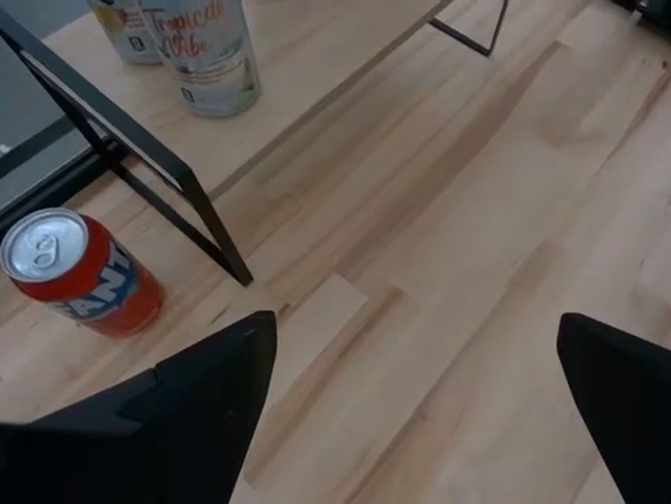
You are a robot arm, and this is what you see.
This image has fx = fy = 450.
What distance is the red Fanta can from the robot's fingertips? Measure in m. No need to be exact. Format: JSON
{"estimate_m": 0.27}
